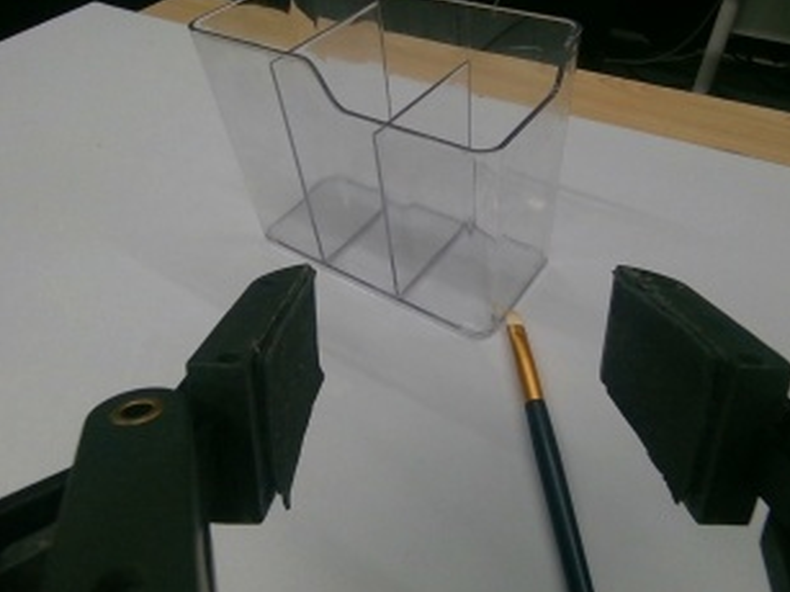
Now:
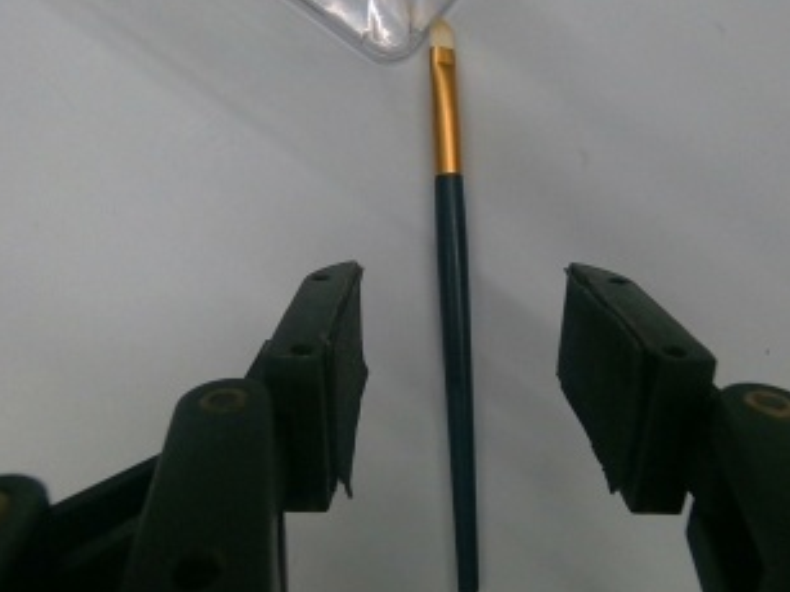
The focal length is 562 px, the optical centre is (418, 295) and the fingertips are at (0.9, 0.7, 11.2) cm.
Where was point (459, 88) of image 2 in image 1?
[532, 347]
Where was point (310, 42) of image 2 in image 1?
[423, 333]
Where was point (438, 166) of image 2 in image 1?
[526, 396]
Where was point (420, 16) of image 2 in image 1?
[498, 311]
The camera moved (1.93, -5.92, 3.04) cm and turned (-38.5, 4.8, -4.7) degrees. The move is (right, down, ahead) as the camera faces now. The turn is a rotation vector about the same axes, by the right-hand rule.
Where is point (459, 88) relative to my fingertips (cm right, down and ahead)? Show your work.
Same point in image 1: (532, 347)
Lens distortion: small
Corrected for the turn = (532, 347) rotated by (38.5, -4.8, 4.7) degrees = (510, -60)
Disparity in y = -60 - 88 = -148 px
Pixels from centre = -60 - 295 = -355 px
Depth = (focal length * move down - pixels from centre * move ahead) / disparity = (562 * (-5.92) - (-355) * 3.04) / (-148) = (-3327.04 - (-1079.2)) / (-148) = -2247.84 / (-148) = 15.2 cm
Right of the camera = (x - centre x) * depth / focal length = (459 - 418) * 15.2 / 562 = 1.1 cm
Down from the camera = (y - centre y) * depth / focal length = (88 - 295) * 15.2 / 562 = -5.6 cm
Offset = (right, down, depth) - fingertips = (1.1, -5.6, 15.2) - (0.9, 0.7, 11.2) = (0.2, -6.3, 4.0) cm
Between the fingers? no
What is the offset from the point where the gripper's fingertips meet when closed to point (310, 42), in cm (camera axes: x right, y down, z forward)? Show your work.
Same point in image 1: (423, 333)
Lens distortion: small
Corrected for the turn = (423, 333) rotated by (38.5, -4.8, 4.7) degrees = (384, -95)
Disparity in y = -95 - 42 = -137 px
Pixels from centre = -95 - 295 = -390 px
Depth = (focal length * move down - pixels from centre * move ahead) / disparity = (562 * (-5.92) - (-390) * 3.04) / (-137) = (-3327.04 - (-1185.6)) / (-137) = -2141.44 / (-137) = 15.6 cm
Right of the camera = (x - centre x) * depth / focal length = (310 - 418) * 15.6 / 562 = -3.0 cm
Down from the camera = (y - centre y) * depth / focal length = (42 - 295) * 15.6 / 562 = -7.0 cm
Offset = (right, down, depth) - fingertips = (-3.0, -7.0, 15.6) - (0.9, 0.7, 11.2) = (-3.9, -7.7, 4.4) cm
Between the fingers? no
